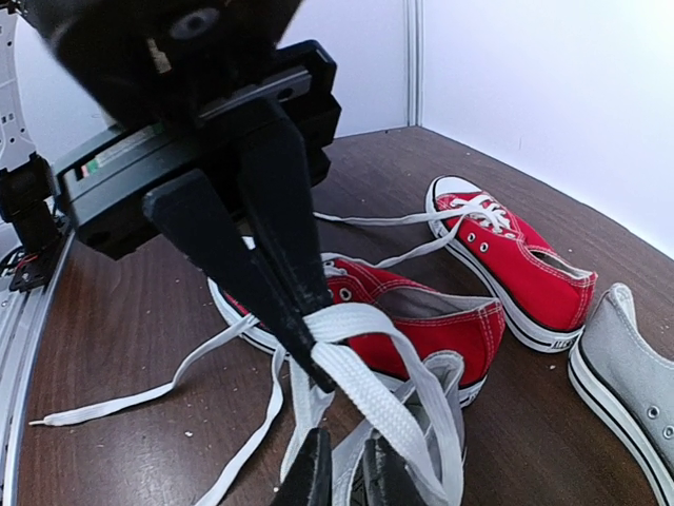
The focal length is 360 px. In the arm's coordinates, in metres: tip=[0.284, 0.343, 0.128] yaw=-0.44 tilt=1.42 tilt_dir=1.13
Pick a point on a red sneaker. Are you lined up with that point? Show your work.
Red sneaker: pixel (440, 322)
Where the gripper would land, going straight down: below the image
Error right in the image: about 0.056 m
Error up in the image: about 0.106 m
Image right, in the arm's axes = (cos(yaw), sin(yaw)) = (cos(-0.44), sin(-0.44)) = (0.905, -0.426)
Image up, in the arm's axes = (-sin(yaw), cos(yaw)) = (0.426, 0.905)
Move = error right * image right + error up * image up = 0.056 * (0.905, -0.426) + 0.106 * (0.426, 0.905) = (0.096, 0.072) m
New position = tip + move = (0.284, 0.343) + (0.096, 0.072) = (0.380, 0.415) m
Distance to move = sqrt(0.096^2 + 0.072^2) = 0.120 m
Lined up (within 0.02 m)? 0.120 >= 0.02, so no
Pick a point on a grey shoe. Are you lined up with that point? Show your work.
Grey shoe: pixel (618, 374)
Where the gripper would land, going straight down: below the image
Error right in the image: about 0.173 m
Error up in the image: about 0.055 m
Image right, in the arm's axes = (cos(yaw), sin(yaw)) = (cos(-0.44), sin(-0.44)) = (0.905, -0.426)
Image up, in the arm's axes = (-sin(yaw), cos(yaw)) = (0.426, 0.905)
Move = error right * image right + error up * image up = 0.173 * (0.905, -0.426) + 0.055 * (0.426, 0.905) = (0.180, -0.024) m
New position = tip + move = (0.284, 0.343) + (0.180, -0.024) = (0.464, 0.319) m
Distance to move = sqrt(0.180^2 + (-0.024)^2) = 0.182 m
Lined up (within 0.02 m)? 0.182 >= 0.02, so no
